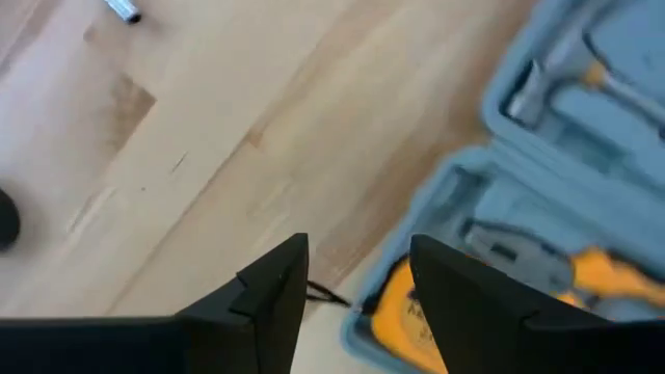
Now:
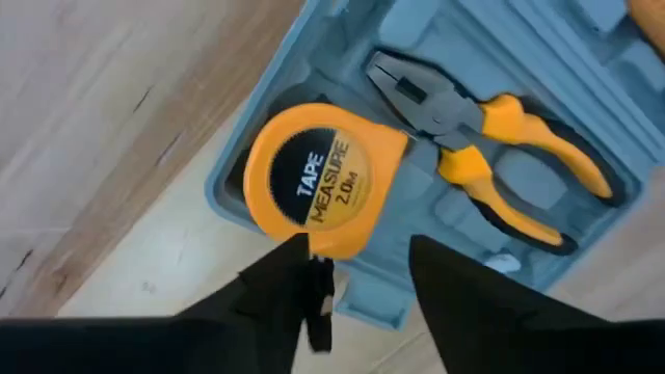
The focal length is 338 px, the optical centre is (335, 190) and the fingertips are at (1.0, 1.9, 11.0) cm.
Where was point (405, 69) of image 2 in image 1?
[497, 237]
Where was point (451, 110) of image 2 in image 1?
[541, 267]
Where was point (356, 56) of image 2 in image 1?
[455, 225]
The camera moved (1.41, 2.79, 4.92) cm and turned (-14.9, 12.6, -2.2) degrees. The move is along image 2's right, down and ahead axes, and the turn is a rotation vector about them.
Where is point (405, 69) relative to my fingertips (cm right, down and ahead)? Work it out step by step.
In image 1: (497, 237)
Lens distortion: small
Corrected for the turn = (497, 237) rotated by (14.9, -12.6, 2.2) degrees = (412, 152)
Disparity in y = 152 − 69 = 83 px
Pixels from centre = 152 − 190 = -38 px
Depth = (focal length × move down − pixels from centre × move ahead) ÷ disparity = (338 × 2.79 − (-38) × 4.92) ÷ 83 = (943.02 − (-186.96)) ÷ 83 = 1129.98 ÷ 83 = 13.6 cm
Right of the camera = (x − centre x) × depth ÷ focal length = (405 − 335) × 13.6 ÷ 338 = 2.8 cm
Down from the camera = (y − centre y) × depth ÷ focal length = (69 − 190) × 13.6 ÷ 338 = -4.9 cm
From the fingertips = (right, down, depth) − fingertips = (2.8, -4.9, 13.6) − (1.0, 1.9, 11.0) = (1.8, -6.8, 2.6) cm
Between the fingers? no
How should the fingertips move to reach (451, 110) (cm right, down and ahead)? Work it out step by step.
In image 1: (541, 267)
Lens distortion: small
Corrected for the turn = (541, 267) rotated by (14.9, -12.6, 2.2) degrees = (445, 180)
Disparity in y = 180 − 110 = 70 px
Pixels from centre = 180 − 190 = -10 px
Depth = (focal length × move down − pixels from centre × move ahead) ÷ disparity = (338 × 2.79 − (-10) × 4.92) ÷ 70 = (943.02 − (-49.2)) ÷ 70 = 992.22 ÷ 70 = 14.2 cm
Right of the camera = (x − centre x) × depth ÷ focal length = (451 − 335) × 14.2 ÷ 338 = 4.9 cm
Down from the camera = (y − centre y) × depth ÷ focal length = (110 − 190) × 14.2 ÷ 338 = -3.4 cm
From the fingertips = (right, down, depth) − fingertips = (4.9, -3.4, 14.2) − (1.0, 1.9, 11.0) = (3.9, -5.3, 3.2) cm
Between the fingers? no
